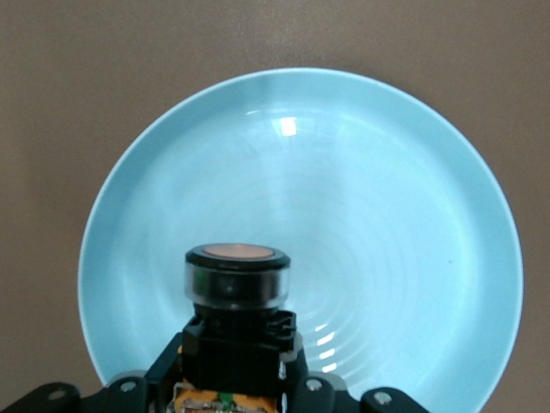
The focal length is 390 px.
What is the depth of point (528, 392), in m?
0.189
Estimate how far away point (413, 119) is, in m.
0.157
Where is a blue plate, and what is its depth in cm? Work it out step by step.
Pixel: (322, 165)
Edge pixels: (93, 209), (521, 268)
Apparent span = √((521 - 93)² + (268 - 209)²) = 432 px
Physical span ≈ 17.7 cm
Depth = focal length · physical span / apparent span = 390 · 17.7 / 432 = 16.0 cm
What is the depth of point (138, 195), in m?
0.170
